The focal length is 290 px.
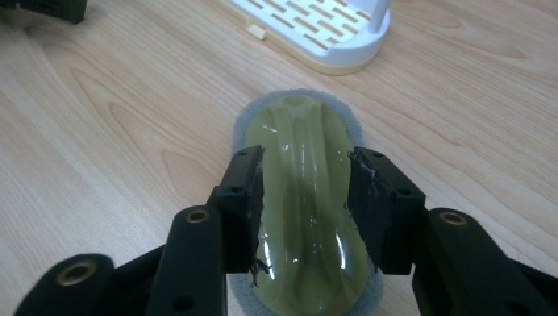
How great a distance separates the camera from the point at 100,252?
6.56 inches

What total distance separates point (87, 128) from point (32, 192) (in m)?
0.052

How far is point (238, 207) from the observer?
0.076 meters

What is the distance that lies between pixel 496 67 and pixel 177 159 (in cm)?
23.5

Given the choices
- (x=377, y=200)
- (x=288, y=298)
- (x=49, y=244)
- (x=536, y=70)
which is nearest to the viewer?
(x=377, y=200)

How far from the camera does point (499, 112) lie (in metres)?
0.193

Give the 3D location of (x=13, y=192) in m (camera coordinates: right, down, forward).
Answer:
(-0.170, 0.022, 0.182)

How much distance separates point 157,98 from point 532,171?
25.3 cm

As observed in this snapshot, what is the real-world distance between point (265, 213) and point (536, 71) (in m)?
0.222

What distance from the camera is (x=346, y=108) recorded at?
173 millimetres

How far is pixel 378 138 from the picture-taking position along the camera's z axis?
7.40 inches

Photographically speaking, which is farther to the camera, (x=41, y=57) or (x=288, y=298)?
(x=41, y=57)

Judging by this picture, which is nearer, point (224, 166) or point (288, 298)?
point (288, 298)

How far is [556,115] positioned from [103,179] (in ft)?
0.993

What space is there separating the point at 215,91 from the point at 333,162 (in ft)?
0.354

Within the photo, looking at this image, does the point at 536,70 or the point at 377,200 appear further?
the point at 536,70

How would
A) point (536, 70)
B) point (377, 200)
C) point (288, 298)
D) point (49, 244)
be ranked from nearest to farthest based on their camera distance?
point (377, 200)
point (288, 298)
point (49, 244)
point (536, 70)

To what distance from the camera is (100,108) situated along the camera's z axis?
203 millimetres

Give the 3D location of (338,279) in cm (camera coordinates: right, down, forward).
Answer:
(2.7, 5.3, 12.5)

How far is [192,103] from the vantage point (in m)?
0.202

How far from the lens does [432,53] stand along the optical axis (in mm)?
212

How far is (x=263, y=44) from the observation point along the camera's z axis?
22.0cm

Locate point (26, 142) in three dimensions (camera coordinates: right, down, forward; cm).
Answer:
(-17.3, -1.1, 19.5)
